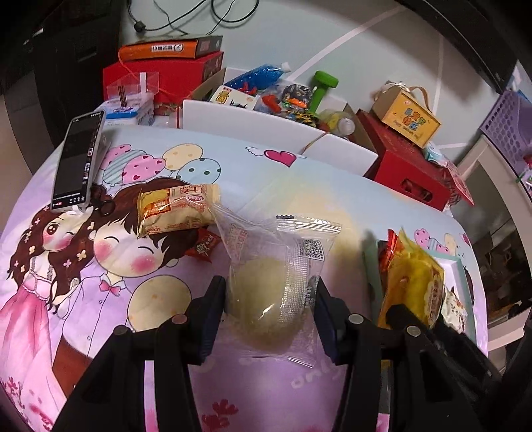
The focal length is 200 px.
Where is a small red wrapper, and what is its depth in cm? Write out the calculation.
Position in the image: (203, 248)
Edges: (196, 259), (210, 230)
Size in pixels = sqrt((210 - 196)^2 + (259 - 230)^2) = 32 px
Physical size: about 3.5 cm
Distance from the camera = focal length * physical size / size in pixels = 200 * 3.5 / 32 = 21.9 cm
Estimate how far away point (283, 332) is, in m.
0.096
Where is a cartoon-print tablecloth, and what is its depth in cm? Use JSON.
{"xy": [159, 303], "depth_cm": 16.6}
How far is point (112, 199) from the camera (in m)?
0.207
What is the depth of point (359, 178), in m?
0.363
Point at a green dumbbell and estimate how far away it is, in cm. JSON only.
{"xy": [321, 88], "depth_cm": 47.9}
